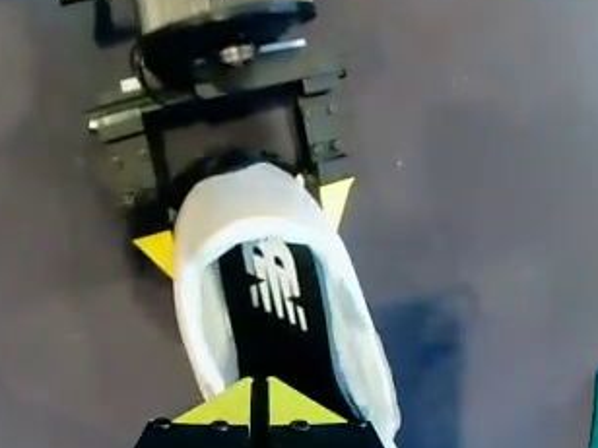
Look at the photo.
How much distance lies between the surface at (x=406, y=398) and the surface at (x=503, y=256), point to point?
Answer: Just about 13.3 centimeters.
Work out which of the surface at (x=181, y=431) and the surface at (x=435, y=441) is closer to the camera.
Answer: That's the surface at (x=181, y=431).
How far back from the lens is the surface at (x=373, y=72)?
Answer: I'd say 25.6 centimeters.
